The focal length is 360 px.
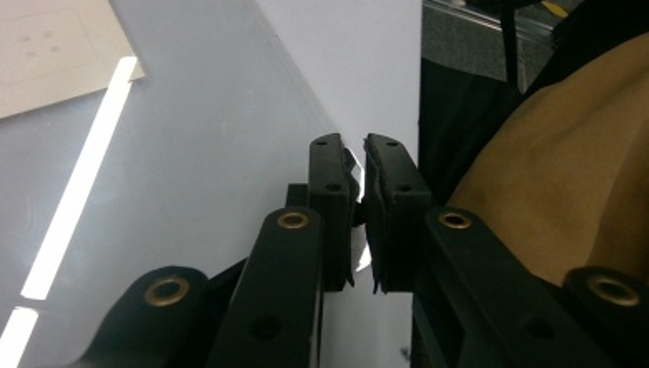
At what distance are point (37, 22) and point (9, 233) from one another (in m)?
0.07

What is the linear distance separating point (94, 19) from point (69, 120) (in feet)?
0.13

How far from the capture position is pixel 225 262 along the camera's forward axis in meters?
0.11

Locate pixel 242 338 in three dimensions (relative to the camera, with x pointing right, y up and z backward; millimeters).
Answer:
(-12, -22, -53)

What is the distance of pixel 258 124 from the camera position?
0.416 ft

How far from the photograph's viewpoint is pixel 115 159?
0.360ft

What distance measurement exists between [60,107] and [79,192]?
0.096ft

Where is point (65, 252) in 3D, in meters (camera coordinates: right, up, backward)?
(-0.069, -0.018, -0.097)

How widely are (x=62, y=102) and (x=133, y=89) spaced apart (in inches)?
0.81

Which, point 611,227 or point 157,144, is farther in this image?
point 611,227

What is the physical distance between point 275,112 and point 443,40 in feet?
2.95

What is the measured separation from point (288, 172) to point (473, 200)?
0.12 metres

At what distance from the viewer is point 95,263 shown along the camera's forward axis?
98mm

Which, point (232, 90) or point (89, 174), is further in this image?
point (232, 90)

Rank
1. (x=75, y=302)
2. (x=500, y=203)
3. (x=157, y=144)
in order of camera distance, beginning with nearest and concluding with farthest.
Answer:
(x=75, y=302) → (x=157, y=144) → (x=500, y=203)

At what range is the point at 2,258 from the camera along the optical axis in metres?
0.09

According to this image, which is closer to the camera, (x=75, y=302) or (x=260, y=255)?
(x=260, y=255)

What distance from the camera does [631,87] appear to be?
0.552 ft

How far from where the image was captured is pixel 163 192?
0.360 ft

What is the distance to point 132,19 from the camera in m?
0.13

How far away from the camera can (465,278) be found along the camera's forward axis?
0.201 feet

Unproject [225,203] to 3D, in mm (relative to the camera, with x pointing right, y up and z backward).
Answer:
(-31, -6, -113)

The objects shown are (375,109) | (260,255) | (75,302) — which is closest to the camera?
(260,255)
